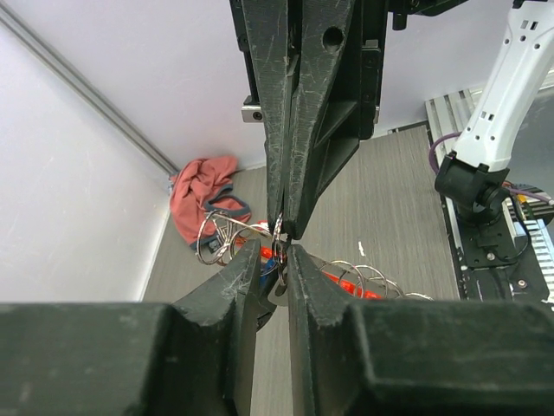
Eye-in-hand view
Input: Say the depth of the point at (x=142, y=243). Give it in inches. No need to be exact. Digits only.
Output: 36
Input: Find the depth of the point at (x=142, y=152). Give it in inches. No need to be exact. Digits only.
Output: 38
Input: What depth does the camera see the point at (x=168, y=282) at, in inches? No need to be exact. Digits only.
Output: 32
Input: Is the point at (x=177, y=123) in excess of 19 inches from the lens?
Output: yes
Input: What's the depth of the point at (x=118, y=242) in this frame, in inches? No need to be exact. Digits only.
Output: 33
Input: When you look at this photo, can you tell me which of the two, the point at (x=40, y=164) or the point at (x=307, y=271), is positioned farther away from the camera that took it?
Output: point at (x=40, y=164)
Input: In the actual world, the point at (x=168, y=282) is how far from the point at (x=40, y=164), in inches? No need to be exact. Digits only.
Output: 15
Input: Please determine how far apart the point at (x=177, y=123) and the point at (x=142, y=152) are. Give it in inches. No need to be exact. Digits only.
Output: 6
